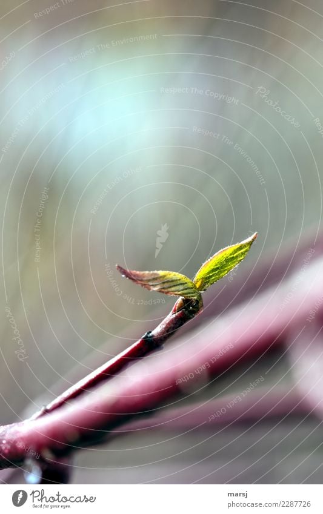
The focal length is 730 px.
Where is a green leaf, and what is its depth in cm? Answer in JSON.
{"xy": [163, 282], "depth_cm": 12.6}
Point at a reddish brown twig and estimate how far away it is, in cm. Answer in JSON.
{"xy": [128, 354], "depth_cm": 13.6}
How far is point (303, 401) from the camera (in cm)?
15.7
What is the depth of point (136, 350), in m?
0.137
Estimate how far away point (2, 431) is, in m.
0.139
